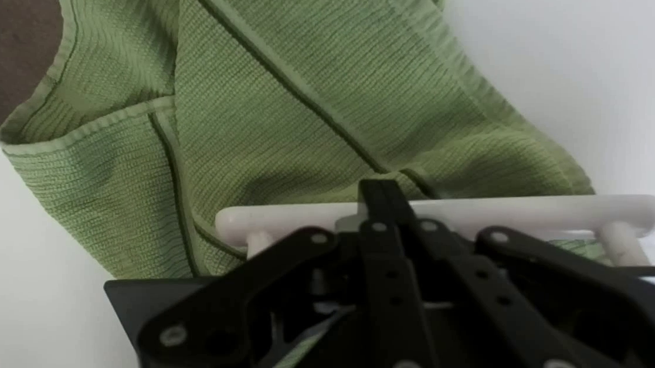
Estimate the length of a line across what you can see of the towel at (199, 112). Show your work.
Actual size: about 26.2 cm
Opposite edges: (13, 112), (517, 112)
Size in pixels = 517 - 13 = 504 px
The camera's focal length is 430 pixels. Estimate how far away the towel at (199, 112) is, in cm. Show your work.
Distance from the camera = focal length * actual size / size in pixels = 430 * 26.2 / 504 = 22.4 cm
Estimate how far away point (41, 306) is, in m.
0.284
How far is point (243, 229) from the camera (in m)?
0.201
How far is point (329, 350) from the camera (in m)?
0.084
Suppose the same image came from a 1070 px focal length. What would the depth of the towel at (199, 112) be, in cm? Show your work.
Distance from the camera = focal length * actual size / size in pixels = 1070 * 26.2 / 504 = 55.6 cm
